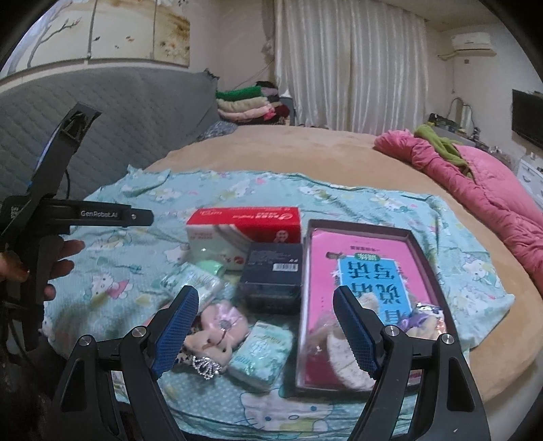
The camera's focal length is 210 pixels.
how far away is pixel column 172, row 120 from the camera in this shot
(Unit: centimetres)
I'd estimate 103.9 cm.
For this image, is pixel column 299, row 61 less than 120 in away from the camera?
yes
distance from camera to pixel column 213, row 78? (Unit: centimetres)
151.9 cm, roughly.
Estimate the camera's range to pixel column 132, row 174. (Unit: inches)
That's 27.1 in.
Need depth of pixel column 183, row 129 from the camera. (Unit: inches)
I'd estimate 45.2 in.
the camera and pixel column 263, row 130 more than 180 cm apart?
no
